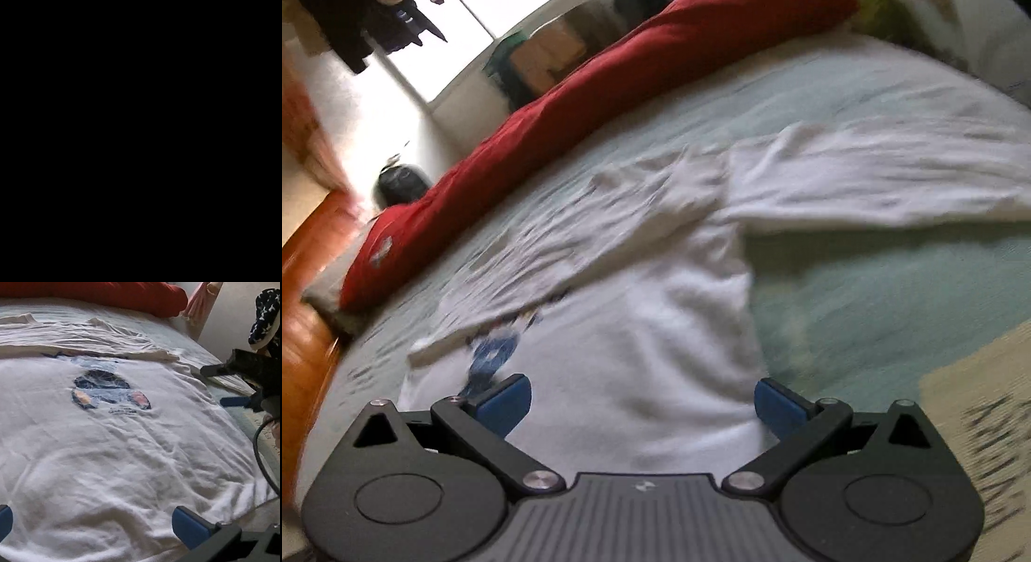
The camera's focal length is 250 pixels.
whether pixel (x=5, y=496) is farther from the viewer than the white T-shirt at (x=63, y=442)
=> No
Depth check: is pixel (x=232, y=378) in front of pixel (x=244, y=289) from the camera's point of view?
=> Yes
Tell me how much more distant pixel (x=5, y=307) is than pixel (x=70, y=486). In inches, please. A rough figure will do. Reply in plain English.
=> 12in more distance.
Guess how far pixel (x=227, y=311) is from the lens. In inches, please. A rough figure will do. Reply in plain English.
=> Pixel (x=227, y=311) sits about 66in away.
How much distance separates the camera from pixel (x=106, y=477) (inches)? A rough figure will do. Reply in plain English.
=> 8in.
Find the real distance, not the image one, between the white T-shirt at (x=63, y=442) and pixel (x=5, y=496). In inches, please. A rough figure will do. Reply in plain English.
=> I get 3in.
